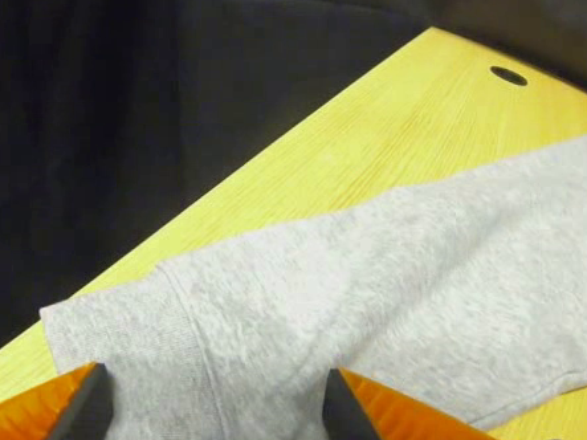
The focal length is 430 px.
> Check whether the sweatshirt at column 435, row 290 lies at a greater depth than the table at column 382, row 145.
Nope.
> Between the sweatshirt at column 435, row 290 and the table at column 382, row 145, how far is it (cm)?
12.9 cm.
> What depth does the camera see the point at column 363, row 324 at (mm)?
169 mm.
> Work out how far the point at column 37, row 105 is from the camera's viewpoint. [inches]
15.0 in.
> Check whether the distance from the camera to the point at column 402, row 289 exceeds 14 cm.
Yep.
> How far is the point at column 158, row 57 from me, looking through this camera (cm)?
58.5 cm.
